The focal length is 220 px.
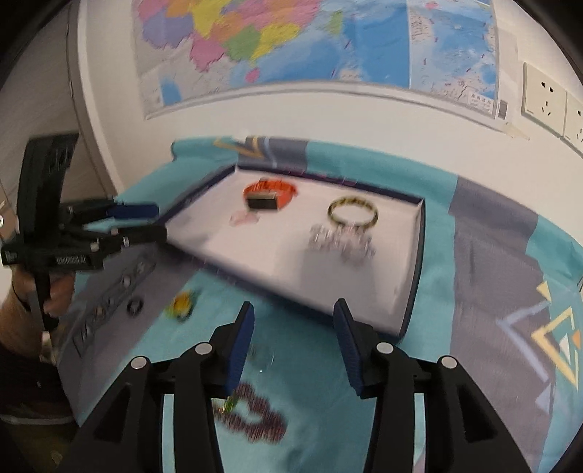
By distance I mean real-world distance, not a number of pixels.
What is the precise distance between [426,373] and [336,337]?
103mm

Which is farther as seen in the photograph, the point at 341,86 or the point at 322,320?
the point at 341,86

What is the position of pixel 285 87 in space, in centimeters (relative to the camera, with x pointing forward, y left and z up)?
(31.3, 1.3, 28.7)

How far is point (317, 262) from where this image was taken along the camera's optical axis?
0.219 m

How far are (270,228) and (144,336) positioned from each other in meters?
0.184

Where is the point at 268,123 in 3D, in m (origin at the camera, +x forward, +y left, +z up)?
(0.380, 0.046, 0.249)

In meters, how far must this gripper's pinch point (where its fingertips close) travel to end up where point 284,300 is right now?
0.041

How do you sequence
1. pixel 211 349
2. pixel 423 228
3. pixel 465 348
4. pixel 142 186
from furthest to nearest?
pixel 142 186 > pixel 423 228 > pixel 465 348 > pixel 211 349

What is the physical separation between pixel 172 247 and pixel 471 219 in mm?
418

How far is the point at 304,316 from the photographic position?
17.3cm

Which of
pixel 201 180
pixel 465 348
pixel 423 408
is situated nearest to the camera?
pixel 423 408

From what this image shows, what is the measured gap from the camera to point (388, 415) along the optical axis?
44mm

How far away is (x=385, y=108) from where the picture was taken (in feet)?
0.855

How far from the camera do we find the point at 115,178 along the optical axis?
1.043 meters

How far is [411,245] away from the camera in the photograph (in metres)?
0.223

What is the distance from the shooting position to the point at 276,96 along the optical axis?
0.335 meters

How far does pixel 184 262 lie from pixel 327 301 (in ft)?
0.540

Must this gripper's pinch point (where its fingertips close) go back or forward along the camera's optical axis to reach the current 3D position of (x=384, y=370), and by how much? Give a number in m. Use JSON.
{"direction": "back", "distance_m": 0.064}

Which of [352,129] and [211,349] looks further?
[352,129]

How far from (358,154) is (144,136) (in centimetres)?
79.2

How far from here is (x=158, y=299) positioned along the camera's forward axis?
20.1cm

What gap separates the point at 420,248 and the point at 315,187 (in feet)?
0.556

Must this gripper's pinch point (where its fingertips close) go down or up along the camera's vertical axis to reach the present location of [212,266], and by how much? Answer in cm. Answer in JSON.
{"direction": "up", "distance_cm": 2.3}

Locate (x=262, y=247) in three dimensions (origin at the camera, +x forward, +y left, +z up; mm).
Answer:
(239, 32, 4)

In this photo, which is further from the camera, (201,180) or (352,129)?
(201,180)

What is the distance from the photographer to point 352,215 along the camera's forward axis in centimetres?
26.4

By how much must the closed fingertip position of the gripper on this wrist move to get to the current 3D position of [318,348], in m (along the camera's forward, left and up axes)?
(0.030, -0.019, -0.038)
